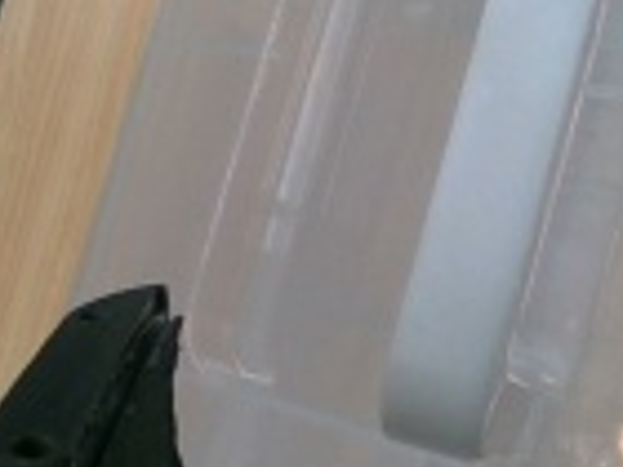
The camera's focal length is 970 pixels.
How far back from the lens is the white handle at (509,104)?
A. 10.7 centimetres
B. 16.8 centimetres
A.
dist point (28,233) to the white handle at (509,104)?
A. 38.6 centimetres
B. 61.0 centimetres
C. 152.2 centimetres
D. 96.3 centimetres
A.
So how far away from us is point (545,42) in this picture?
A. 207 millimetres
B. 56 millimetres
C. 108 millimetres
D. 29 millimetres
C.
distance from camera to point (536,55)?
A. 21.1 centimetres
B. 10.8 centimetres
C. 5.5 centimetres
B.
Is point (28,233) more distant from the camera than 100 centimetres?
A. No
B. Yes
A.
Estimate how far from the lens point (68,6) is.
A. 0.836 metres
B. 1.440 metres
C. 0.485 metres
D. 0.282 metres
C.
